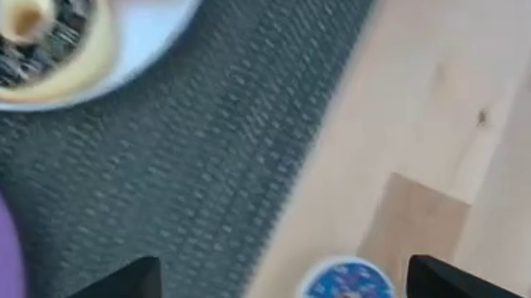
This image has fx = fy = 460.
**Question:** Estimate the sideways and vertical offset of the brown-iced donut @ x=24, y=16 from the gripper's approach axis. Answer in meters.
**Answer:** The in-plane displacement from the gripper axis to the brown-iced donut @ x=24, y=16 amounts to 0.121 meters left and 0.065 meters up.

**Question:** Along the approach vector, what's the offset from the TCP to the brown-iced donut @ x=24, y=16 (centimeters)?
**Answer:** Along where the gripper points, the separation between its tips and the brown-iced donut @ x=24, y=16 is 14.5 centimeters.

